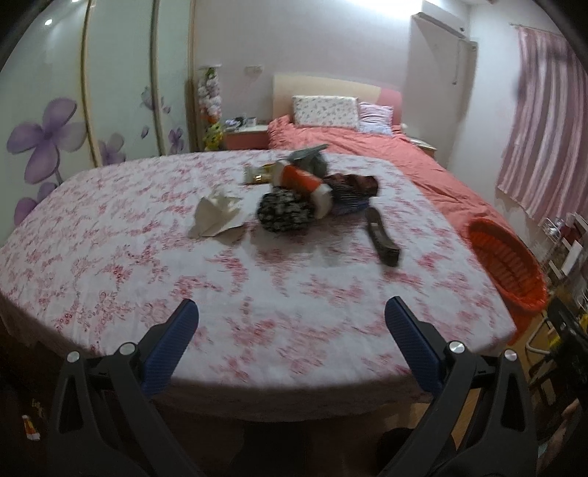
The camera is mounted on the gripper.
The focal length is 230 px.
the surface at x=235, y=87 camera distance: 75.1in.
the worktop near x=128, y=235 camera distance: 11.2in.
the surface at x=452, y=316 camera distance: 8.1in.
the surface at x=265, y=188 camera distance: 16.1in.
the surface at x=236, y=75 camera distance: 71.8in.
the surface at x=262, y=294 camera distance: 9.0in.
